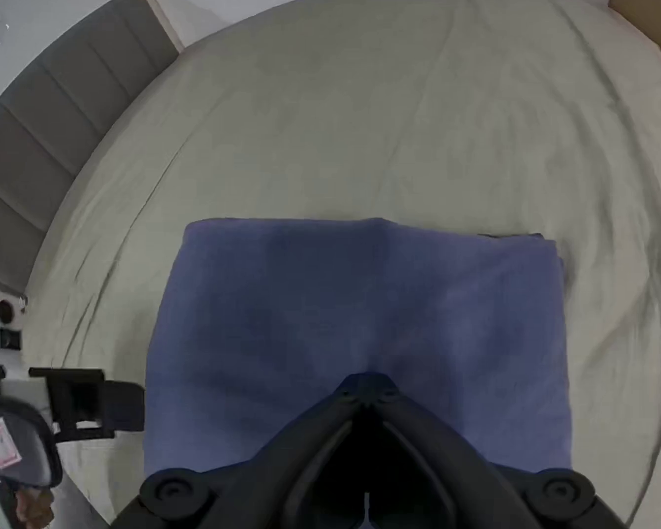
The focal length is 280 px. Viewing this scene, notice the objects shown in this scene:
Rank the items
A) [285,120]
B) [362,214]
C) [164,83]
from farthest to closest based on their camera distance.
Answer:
[164,83] > [285,120] > [362,214]

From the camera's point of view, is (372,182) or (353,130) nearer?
(372,182)

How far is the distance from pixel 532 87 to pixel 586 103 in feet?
0.193

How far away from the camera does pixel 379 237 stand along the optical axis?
128mm

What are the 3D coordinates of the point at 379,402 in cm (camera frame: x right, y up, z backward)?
(1.5, -4.5, -8.3)

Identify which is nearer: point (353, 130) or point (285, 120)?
point (353, 130)

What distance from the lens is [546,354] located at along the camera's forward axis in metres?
0.097

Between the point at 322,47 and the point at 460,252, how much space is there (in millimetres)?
375

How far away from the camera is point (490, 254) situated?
11.9cm

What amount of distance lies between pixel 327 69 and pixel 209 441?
14.35 inches

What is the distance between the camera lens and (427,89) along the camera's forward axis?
21.8cm

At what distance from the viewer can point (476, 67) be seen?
0.717ft

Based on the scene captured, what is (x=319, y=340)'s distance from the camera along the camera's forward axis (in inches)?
4.82

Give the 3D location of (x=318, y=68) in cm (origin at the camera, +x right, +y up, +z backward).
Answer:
(-2.2, 24.0, -29.2)

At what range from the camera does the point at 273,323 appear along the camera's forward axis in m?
0.127

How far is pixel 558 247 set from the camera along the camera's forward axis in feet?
0.422

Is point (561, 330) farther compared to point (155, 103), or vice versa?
point (155, 103)

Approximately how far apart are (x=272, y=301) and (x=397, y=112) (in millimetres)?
188

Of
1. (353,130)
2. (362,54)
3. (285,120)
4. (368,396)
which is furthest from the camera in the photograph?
(362,54)

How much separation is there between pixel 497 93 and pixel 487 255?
0.607 ft

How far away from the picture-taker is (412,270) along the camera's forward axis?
123 millimetres

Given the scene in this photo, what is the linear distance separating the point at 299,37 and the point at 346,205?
1.317ft

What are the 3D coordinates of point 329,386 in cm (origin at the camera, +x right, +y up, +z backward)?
(-0.2, -5.3, -11.6)
